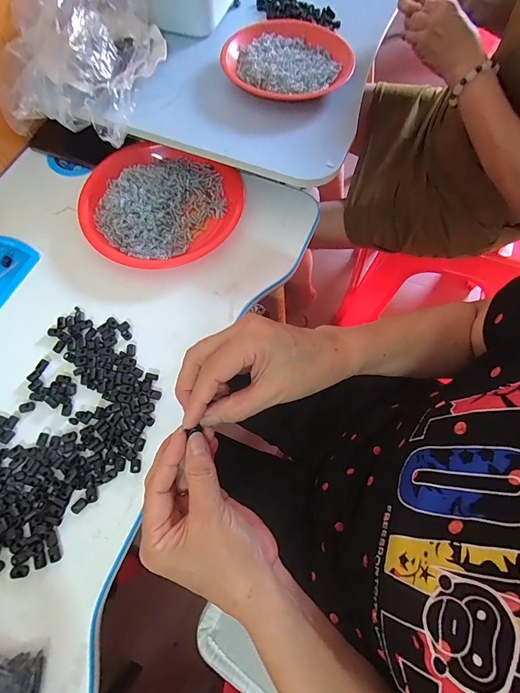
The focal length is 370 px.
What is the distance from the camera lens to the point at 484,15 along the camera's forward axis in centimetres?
65.3

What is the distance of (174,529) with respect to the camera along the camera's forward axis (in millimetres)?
249

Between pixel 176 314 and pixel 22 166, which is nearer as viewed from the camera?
pixel 176 314

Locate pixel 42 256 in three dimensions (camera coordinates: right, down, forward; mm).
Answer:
(-311, -129, 530)

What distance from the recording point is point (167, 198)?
53.1 cm

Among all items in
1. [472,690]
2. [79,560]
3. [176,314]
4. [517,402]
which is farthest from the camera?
[176,314]

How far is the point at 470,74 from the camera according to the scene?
1.649ft

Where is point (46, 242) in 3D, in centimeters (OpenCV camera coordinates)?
(-30.9, -15.1, 53.8)

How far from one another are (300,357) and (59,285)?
40.5 cm

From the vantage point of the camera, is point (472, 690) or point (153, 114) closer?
point (472, 690)

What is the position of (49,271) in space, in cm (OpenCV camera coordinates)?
(-29.5, -10.6, 52.0)

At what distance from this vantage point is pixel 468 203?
63.0 cm

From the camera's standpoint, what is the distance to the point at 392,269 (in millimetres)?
836

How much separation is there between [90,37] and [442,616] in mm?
722

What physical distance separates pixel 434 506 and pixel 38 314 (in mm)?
502

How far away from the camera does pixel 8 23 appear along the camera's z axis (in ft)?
1.750

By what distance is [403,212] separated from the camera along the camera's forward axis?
2.180ft

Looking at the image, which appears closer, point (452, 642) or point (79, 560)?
point (452, 642)

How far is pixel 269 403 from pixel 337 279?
104.0cm

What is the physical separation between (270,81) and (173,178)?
0.662ft

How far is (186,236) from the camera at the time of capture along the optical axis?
0.528 meters

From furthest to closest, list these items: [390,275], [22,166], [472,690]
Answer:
[390,275], [22,166], [472,690]

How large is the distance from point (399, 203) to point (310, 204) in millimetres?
206
